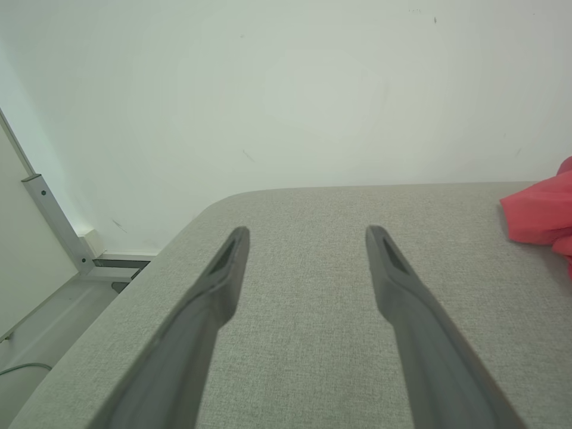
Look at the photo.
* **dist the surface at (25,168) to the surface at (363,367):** 92.7 cm
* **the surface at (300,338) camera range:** 24.1 cm
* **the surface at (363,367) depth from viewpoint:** 21.0 cm
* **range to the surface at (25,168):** 74.9 cm
